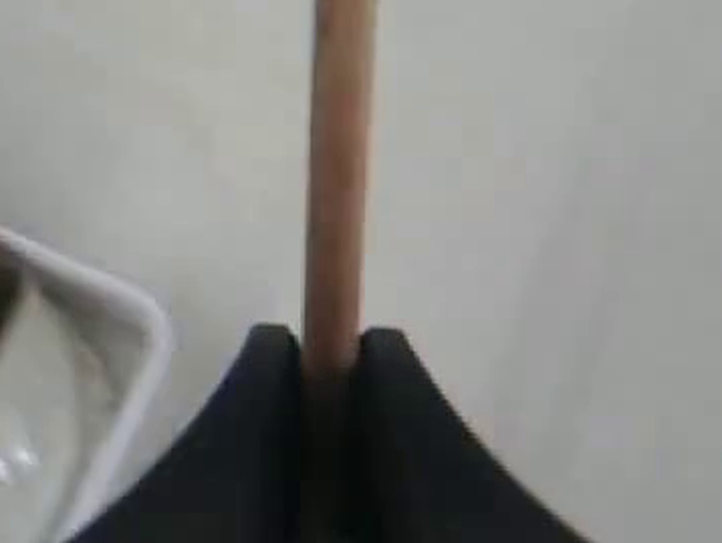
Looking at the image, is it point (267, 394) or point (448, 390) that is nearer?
point (267, 394)

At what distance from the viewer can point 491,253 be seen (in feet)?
1.336

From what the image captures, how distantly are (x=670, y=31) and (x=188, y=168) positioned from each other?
0.214m

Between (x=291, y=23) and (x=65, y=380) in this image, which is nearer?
(x=65, y=380)

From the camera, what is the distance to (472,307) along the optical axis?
0.403 meters

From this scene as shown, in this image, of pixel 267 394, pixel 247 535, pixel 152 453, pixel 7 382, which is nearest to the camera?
pixel 247 535

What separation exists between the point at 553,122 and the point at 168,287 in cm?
17.3

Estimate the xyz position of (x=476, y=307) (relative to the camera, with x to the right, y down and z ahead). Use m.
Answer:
(0.046, 0.014, 0.403)

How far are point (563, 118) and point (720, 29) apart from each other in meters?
0.080

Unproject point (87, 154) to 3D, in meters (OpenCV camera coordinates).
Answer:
(-0.112, -0.048, 0.401)

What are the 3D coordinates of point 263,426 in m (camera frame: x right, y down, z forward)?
(-0.009, 0.014, 0.092)

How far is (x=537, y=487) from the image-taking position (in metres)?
0.395

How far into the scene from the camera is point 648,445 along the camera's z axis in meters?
0.401

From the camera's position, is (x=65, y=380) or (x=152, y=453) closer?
(x=65, y=380)

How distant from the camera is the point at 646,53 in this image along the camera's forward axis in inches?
16.73

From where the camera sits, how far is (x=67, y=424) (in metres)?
0.300

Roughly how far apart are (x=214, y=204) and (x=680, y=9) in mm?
217

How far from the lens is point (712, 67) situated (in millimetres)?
426

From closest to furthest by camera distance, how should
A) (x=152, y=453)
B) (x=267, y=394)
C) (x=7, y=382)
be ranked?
(x=267, y=394) → (x=7, y=382) → (x=152, y=453)

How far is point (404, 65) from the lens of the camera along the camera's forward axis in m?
0.416

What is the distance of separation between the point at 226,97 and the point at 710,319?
21.4 cm

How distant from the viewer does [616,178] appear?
416 mm

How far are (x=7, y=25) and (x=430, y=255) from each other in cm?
20.3
